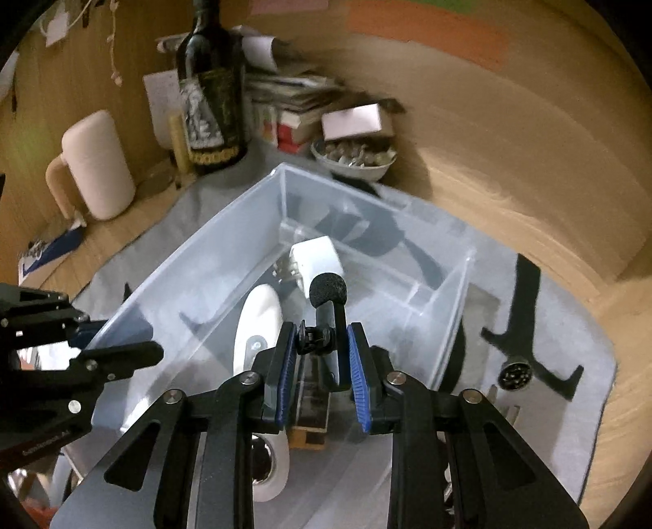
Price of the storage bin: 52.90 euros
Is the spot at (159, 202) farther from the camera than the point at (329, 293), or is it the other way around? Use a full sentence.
Ranking the spot at (159, 202) and the point at (329, 293) by depth, the farther comes out as the spot at (159, 202).

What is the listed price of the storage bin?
52.90 euros

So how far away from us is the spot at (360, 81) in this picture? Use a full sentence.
From where the picture was taken, the spot at (360, 81) is about 0.27 m away.

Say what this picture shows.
A black gripper reaches over a clear plastic bin holding a few small items on a cloth-covered wooden table.

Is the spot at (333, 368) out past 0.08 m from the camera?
yep

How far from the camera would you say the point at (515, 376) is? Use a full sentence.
The distance between the lens and the point at (515, 376) is 0.15 m.

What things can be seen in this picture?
Clear plastic bin, dark bottle, pink mug, small bowl, white plug, grey cloth, black gripper

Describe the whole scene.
A clear plastic bin sits on a grey cloth over a wooden surface, with a white plug and a long white object inside it. Black gripper parts with blue pads reach in from the bottom, and another black mechanism is at the left. Behind the bin are a dark bottle, a pink mug, a stack of papers and a small bowl with a white box on it.

